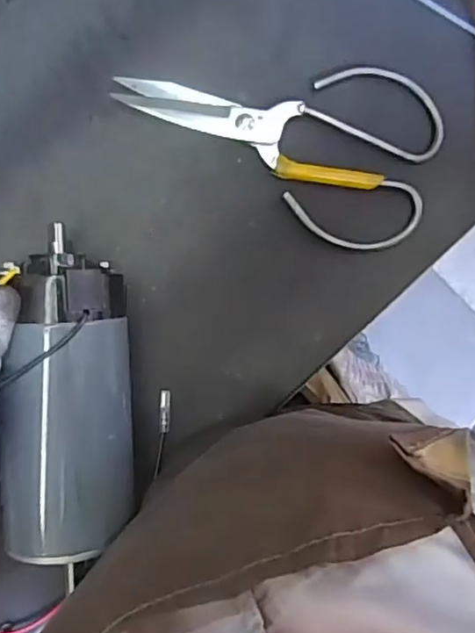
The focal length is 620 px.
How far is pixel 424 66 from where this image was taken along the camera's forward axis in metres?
0.398

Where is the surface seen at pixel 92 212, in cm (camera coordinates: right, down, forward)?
(-9.2, -6.7, 39.5)

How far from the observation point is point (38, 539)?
34.6 centimetres

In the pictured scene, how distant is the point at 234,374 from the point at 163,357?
4.8 centimetres

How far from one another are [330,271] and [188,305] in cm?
9.6

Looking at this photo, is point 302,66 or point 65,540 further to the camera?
point 302,66

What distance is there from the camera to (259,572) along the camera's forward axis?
20.6 cm

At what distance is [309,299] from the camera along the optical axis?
40.5 centimetres

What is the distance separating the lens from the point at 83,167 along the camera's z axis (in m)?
0.393

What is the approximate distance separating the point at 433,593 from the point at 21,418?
0.776 feet

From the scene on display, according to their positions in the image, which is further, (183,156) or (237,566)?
(183,156)

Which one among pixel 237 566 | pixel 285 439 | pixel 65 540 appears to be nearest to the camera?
pixel 237 566

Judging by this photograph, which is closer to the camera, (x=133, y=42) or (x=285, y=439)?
(x=285, y=439)

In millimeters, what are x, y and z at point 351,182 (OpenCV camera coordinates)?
(74, -88, 399)

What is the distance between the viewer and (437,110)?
0.397 meters

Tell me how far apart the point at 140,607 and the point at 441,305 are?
1.071m

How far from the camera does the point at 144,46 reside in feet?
1.284

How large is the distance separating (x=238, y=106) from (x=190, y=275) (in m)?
0.111

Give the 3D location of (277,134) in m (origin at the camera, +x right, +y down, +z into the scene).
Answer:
(0.025, -0.116, 0.392)

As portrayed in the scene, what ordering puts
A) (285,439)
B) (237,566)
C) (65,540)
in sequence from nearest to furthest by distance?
1. (237,566)
2. (285,439)
3. (65,540)

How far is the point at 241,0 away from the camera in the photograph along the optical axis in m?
0.391

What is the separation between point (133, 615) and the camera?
20.8 cm

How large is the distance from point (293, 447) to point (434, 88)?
26.2cm
